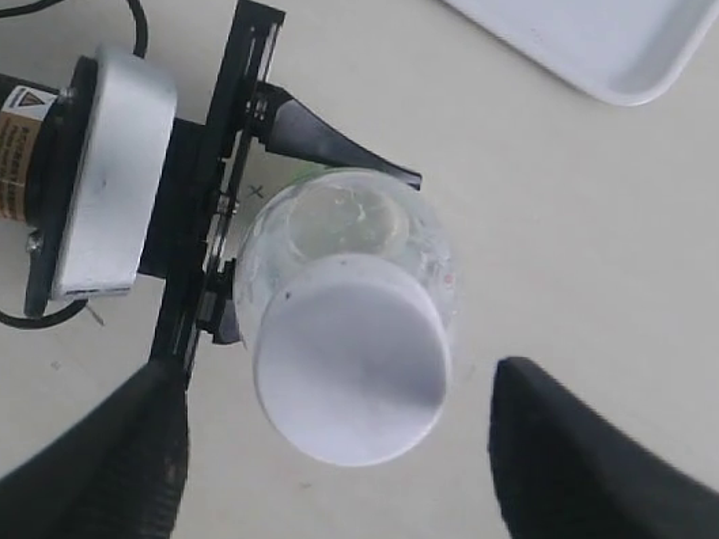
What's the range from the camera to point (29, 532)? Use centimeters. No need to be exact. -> 7cm
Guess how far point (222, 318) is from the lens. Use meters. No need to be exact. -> 0.27m
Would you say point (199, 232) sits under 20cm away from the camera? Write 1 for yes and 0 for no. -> 0
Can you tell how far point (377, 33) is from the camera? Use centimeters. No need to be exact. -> 36cm
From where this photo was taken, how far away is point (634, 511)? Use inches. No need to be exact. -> 3in
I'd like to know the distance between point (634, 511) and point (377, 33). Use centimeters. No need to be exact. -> 32cm
